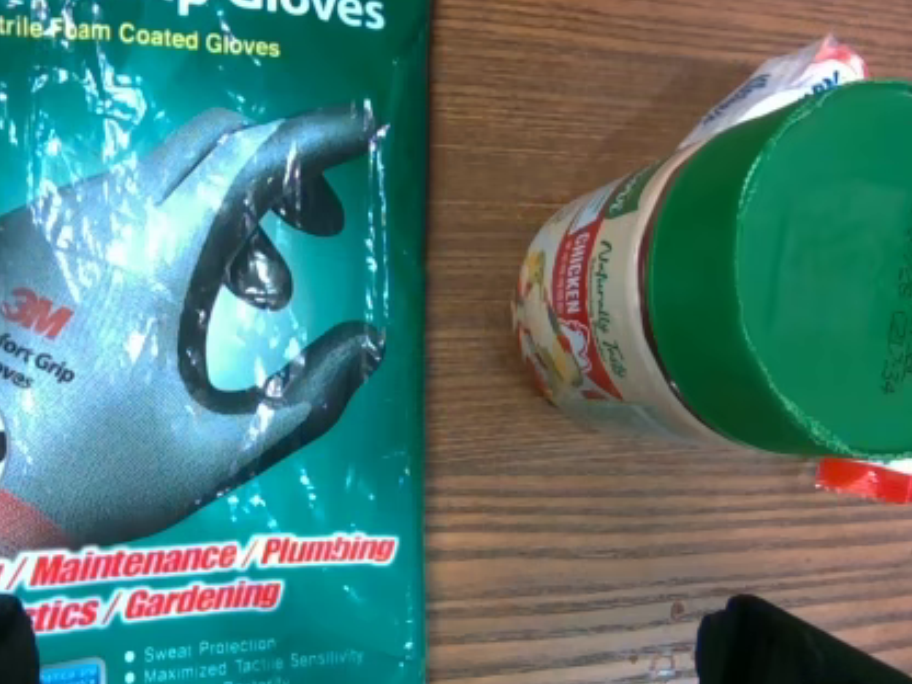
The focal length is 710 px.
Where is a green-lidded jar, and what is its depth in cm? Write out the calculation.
Pixel: (774, 303)
Endpoints: (774, 112), (774, 450)
Apparent size = 450 - 112 = 338 px
Physical size: about 5.8 cm
Depth = focal length * physical size / apparent size = 710 * 5.8 / 338 = 12.2 cm
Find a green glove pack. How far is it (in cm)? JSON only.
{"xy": [121, 156], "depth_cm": 15.5}
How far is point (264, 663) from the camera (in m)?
0.16
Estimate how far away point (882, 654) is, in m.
0.23
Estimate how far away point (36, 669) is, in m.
0.10
